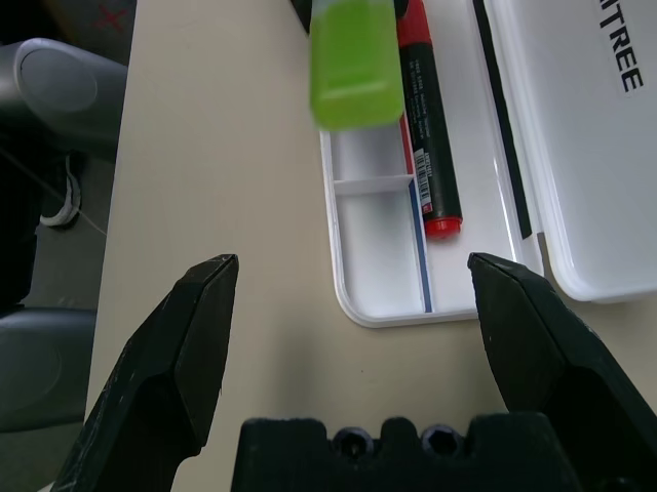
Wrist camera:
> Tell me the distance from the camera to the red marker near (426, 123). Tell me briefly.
I'd estimate 18.1 cm.
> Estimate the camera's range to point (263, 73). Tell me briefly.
Around 20.8 cm.
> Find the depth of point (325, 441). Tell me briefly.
Maybe 6.0 cm.
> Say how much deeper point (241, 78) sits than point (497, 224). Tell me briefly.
My estimate is 2.8 cm.
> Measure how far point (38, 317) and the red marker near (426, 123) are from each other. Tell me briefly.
31.5 cm
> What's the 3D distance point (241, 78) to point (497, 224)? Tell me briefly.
Around 14.5 cm, point to point.
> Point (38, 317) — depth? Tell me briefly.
I'd estimate 31.0 cm.
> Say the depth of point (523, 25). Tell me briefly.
Close to 18.4 cm.
